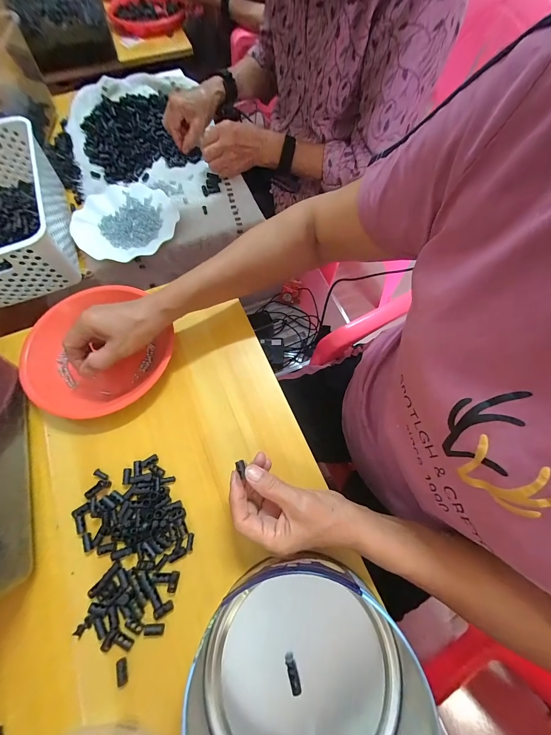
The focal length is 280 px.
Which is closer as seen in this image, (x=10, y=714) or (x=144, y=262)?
(x=10, y=714)

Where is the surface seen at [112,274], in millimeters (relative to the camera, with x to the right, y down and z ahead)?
(-306, -172, 527)

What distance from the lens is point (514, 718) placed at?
67.0 centimetres

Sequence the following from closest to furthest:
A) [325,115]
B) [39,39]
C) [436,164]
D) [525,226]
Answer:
[525,226], [436,164], [325,115], [39,39]

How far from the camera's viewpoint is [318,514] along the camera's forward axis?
263 millimetres

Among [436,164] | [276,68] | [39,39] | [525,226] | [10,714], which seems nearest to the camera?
[525,226]

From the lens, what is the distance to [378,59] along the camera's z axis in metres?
0.417

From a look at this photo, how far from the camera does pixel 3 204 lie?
518 millimetres

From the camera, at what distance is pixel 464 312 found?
194mm

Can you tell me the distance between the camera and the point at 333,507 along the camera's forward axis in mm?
270

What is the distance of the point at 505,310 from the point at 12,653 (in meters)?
0.536

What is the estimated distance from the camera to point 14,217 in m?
0.507

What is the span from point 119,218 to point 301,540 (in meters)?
0.618

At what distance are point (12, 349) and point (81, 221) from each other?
10.36 inches

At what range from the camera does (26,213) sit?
0.512 metres

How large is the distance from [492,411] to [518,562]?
4.18 inches

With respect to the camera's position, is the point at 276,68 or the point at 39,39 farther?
the point at 39,39

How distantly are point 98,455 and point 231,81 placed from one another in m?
0.748

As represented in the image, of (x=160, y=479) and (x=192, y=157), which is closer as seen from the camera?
(x=160, y=479)

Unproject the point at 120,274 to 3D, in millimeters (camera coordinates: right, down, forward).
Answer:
(-295, -175, 534)

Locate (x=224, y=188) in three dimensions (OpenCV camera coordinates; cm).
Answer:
(-10.7, -37.0, 58.7)

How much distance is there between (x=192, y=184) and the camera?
58.5 cm

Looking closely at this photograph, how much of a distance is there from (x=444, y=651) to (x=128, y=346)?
844mm
